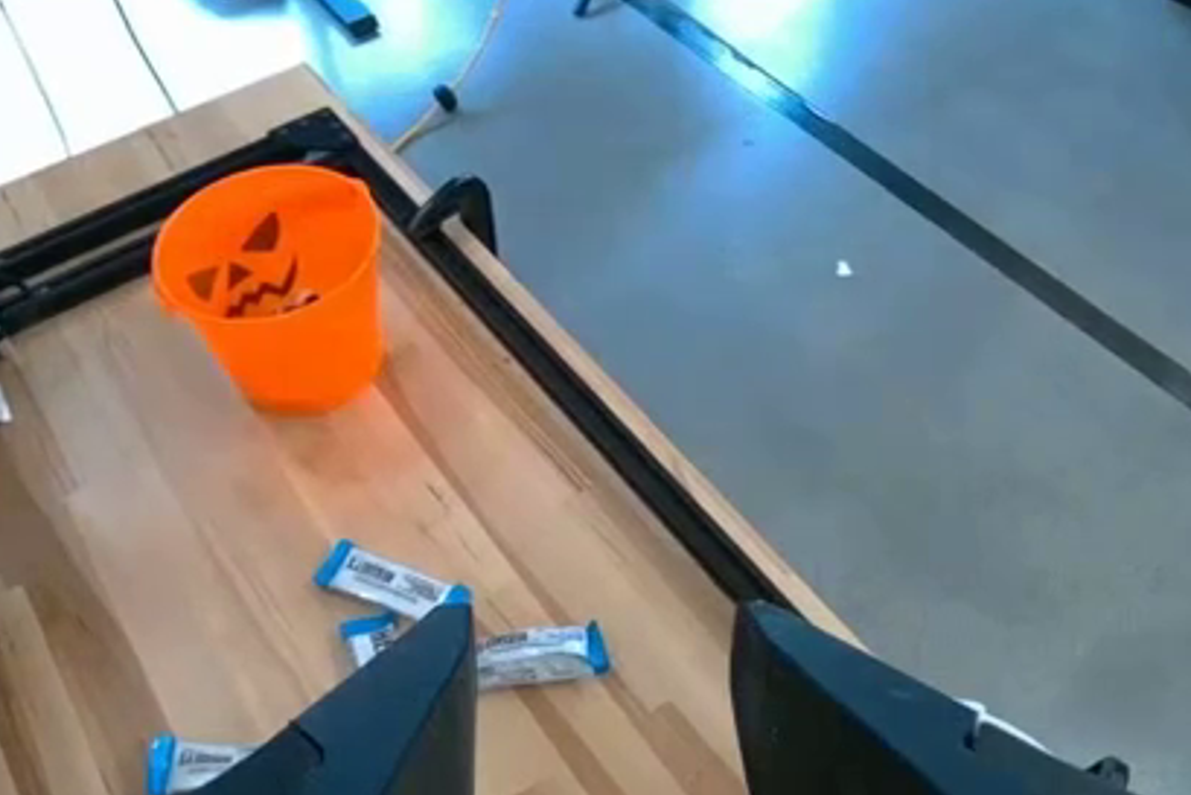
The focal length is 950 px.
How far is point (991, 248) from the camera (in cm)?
195.1
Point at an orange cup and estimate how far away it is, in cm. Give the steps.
Pixel: (266, 246)
Endpoints: (264, 167), (270, 409)
Apparent size = sqrt((270 - 264)**2 + (409 - 167)**2) = 242 px
True size ~ 16.8 cm
Depth = focal length * true size / apparent size = 950 * 16.8 / 242 = 66.0 cm
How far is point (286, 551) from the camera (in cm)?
61.1
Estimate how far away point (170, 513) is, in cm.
63.0
